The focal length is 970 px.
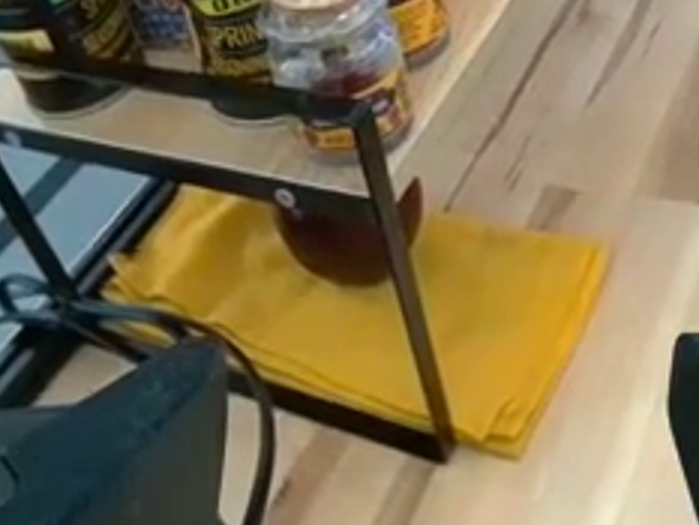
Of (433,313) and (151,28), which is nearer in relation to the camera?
(151,28)

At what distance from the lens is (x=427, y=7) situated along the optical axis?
332 mm

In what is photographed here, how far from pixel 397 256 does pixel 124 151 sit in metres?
0.112

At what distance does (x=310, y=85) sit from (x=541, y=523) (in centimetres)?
19.3

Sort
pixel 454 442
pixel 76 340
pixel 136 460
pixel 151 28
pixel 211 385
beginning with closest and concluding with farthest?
1. pixel 136 460
2. pixel 211 385
3. pixel 151 28
4. pixel 454 442
5. pixel 76 340

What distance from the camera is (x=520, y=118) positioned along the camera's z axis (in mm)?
541

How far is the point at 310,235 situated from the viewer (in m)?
0.431

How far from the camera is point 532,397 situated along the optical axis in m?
0.407

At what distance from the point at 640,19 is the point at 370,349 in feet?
0.938

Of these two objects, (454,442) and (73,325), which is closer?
(454,442)

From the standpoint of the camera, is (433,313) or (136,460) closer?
(136,460)

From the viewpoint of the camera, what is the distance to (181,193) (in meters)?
0.538

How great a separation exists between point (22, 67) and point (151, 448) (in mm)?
312

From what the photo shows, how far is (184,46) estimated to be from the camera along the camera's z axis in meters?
0.369

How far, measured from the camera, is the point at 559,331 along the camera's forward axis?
42.6 centimetres

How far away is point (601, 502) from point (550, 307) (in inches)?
3.68

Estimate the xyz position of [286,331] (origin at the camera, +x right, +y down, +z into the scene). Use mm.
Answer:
(-30, 32, 459)

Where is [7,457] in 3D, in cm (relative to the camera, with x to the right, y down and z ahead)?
(-2.6, 1.5, 7.5)

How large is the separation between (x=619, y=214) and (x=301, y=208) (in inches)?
8.23

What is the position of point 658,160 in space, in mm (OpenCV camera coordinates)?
(158, -53, 496)

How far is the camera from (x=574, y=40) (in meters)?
0.580

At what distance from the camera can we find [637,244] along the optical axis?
459 mm

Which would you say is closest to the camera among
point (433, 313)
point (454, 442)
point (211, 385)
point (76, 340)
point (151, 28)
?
point (211, 385)
